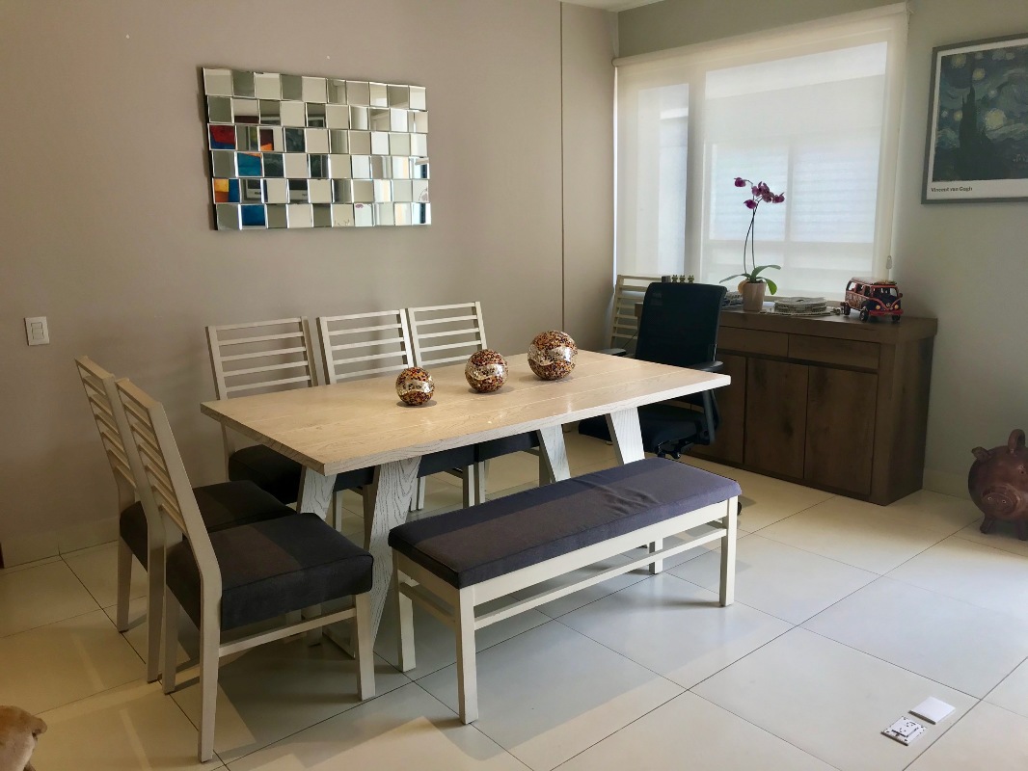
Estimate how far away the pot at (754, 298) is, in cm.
449.0
